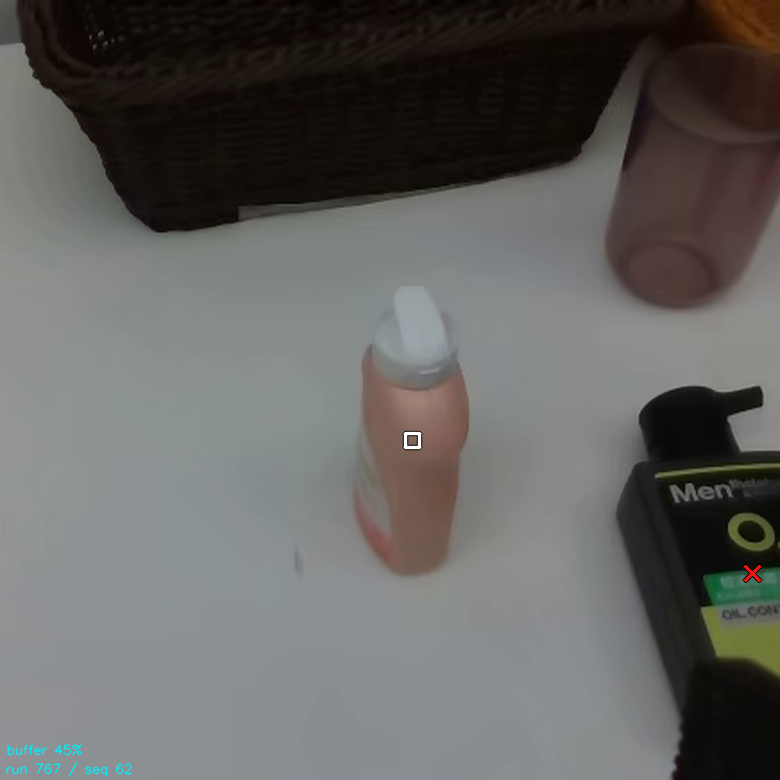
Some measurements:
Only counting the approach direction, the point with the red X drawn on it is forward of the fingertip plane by 219 mm.
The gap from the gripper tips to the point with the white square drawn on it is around 235 mm.
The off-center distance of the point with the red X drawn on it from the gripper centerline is 153 mm right.
